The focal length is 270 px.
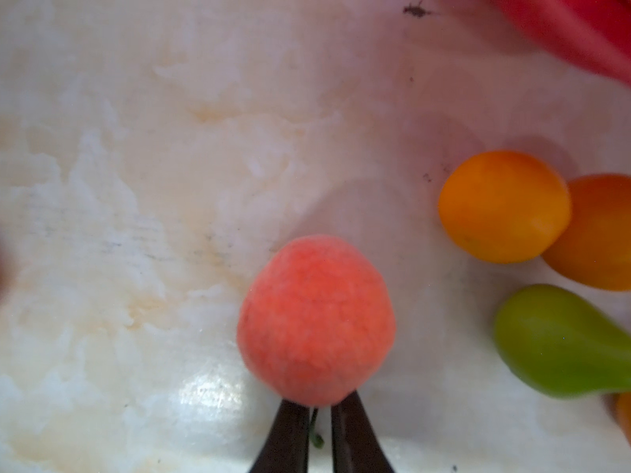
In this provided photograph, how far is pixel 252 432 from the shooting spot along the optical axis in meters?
0.100

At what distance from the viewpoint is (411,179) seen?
9.6cm

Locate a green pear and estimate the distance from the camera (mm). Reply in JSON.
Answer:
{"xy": [564, 339], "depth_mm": 72}

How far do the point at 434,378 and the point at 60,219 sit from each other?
14.9 cm

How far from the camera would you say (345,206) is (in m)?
0.097

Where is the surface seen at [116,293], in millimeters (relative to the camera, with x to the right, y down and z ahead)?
(-74, 20, 101)

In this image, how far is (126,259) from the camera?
0.100 m

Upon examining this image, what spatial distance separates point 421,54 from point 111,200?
12.6 centimetres

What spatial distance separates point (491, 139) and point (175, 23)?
4.92 inches

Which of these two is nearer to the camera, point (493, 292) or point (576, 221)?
point (576, 221)

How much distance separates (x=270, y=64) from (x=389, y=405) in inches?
4.94

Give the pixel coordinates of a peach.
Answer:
(316, 320)

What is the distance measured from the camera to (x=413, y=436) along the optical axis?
3.89 inches

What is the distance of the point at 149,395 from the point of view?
0.332 feet

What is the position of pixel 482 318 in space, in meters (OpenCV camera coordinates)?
(0.061, 0.028, 0.097)

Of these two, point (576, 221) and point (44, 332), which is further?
point (44, 332)

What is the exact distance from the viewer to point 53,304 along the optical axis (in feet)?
0.333

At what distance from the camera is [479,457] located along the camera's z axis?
0.322 ft
